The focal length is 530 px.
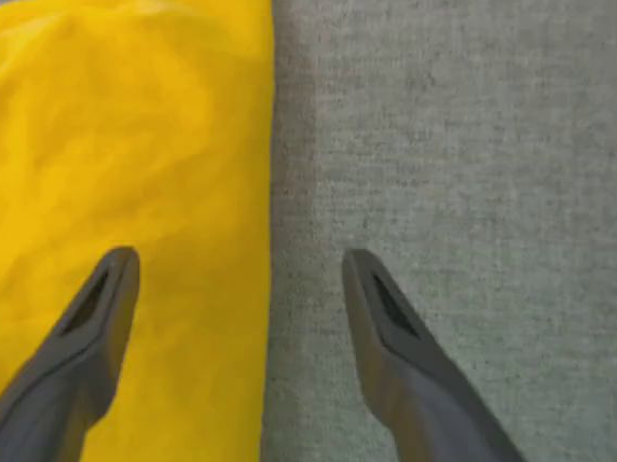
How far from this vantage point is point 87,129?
0.109m

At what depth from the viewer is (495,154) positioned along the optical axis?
0.425 feet

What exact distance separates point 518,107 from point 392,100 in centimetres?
2.9

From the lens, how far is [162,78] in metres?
0.110

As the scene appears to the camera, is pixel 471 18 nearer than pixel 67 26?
No

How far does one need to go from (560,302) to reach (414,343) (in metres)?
0.059

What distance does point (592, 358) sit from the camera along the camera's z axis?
128mm

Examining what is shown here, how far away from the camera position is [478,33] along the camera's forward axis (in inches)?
5.15

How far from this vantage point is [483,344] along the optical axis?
131 mm

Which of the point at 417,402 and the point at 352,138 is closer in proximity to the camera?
the point at 417,402

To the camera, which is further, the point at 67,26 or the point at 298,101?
the point at 298,101

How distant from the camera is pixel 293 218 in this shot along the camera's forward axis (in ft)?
0.447

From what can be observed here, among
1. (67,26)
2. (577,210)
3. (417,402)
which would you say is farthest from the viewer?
(577,210)

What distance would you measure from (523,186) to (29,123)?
112mm

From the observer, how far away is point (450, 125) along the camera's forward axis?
0.131 metres

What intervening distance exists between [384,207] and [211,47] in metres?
0.056

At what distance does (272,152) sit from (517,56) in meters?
0.063

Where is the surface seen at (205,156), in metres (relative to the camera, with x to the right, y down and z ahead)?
(-0.023, -0.017, 0.115)

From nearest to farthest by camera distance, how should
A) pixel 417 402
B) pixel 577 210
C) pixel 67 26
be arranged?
pixel 417 402 → pixel 67 26 → pixel 577 210

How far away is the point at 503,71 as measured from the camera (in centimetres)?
13.0

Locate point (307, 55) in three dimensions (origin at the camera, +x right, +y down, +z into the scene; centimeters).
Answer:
(0.0, -4.6, 13.6)

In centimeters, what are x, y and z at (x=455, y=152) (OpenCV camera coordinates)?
(3.5, -1.9, 13.1)

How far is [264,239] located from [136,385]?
1.77 inches
